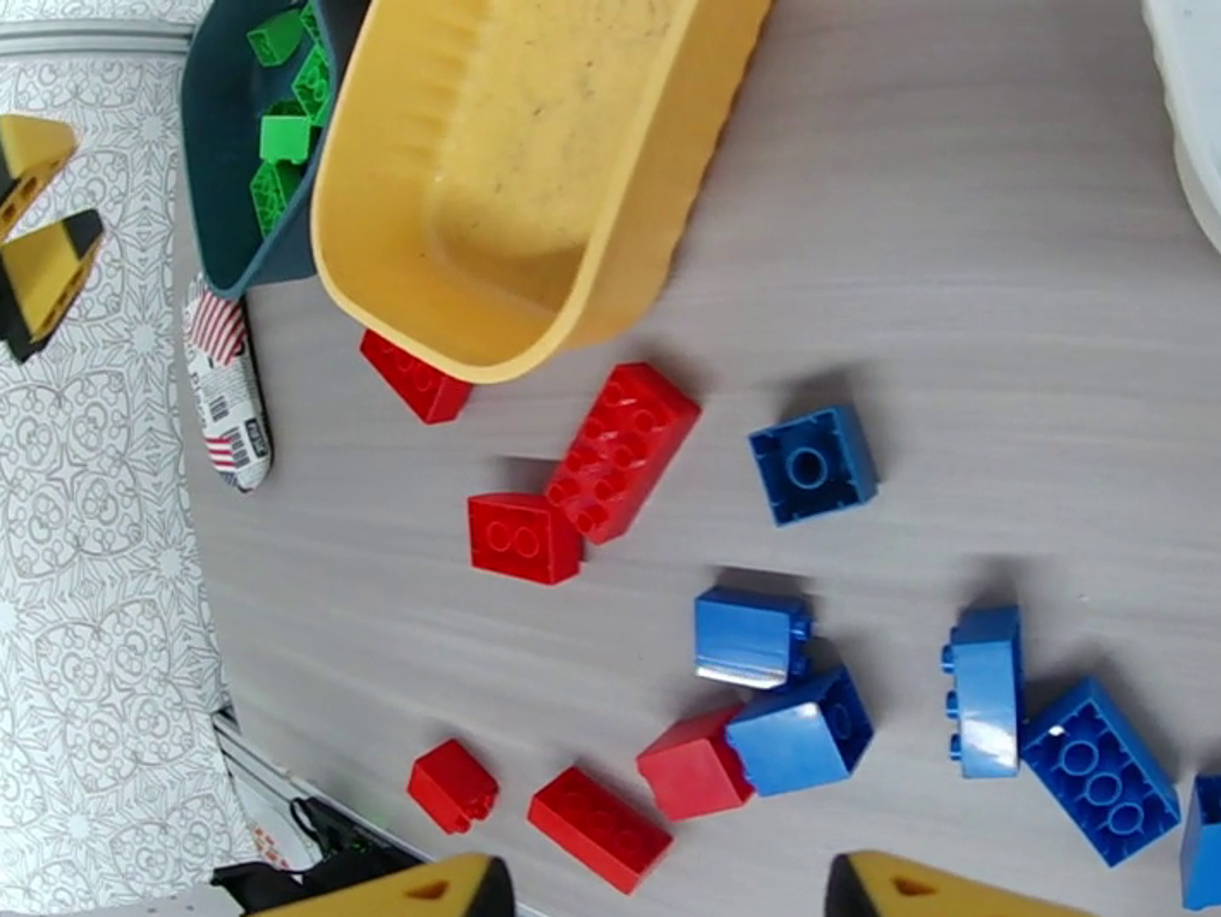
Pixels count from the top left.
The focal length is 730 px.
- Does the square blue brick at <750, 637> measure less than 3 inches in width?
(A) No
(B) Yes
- (B) Yes
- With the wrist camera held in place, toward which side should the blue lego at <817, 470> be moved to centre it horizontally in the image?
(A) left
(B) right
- (A) left
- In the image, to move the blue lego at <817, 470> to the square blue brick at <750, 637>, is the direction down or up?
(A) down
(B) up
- (A) down
